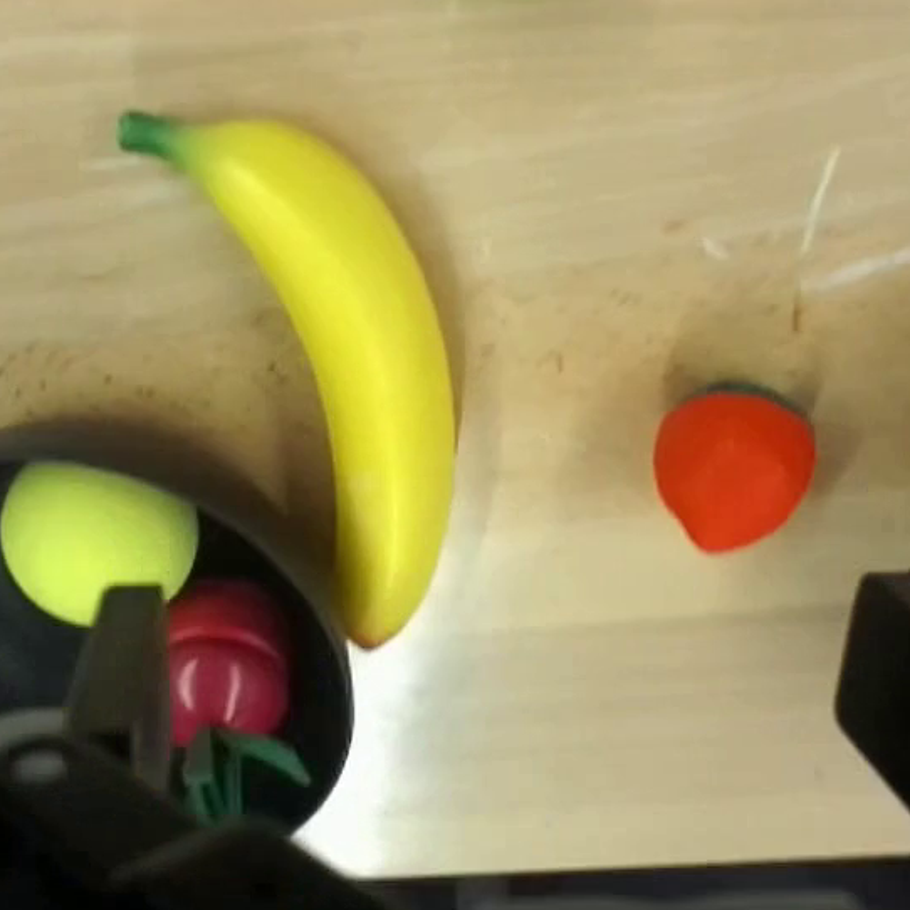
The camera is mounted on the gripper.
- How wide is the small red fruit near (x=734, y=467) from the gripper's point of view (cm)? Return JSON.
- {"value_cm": 4.4}
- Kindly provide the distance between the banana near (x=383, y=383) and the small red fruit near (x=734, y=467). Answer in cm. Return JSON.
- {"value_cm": 9.7}
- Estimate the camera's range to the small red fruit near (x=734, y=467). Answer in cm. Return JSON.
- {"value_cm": 33.1}
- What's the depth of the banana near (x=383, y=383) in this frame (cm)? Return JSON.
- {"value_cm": 33.3}
